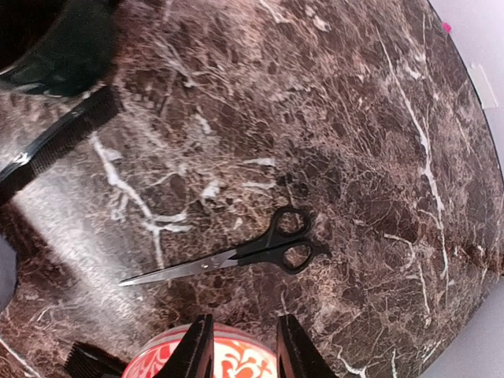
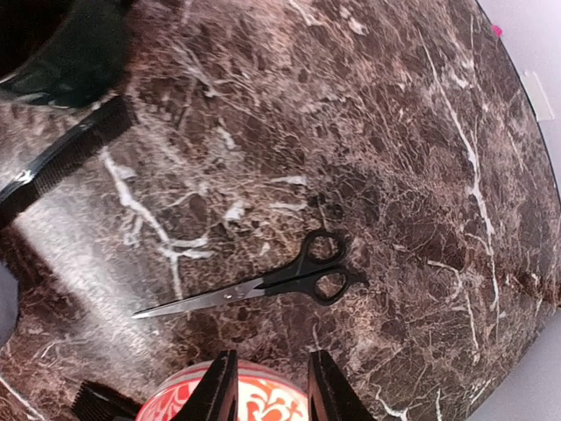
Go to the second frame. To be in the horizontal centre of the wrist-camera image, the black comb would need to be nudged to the right.
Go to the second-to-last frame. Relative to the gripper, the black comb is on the left.
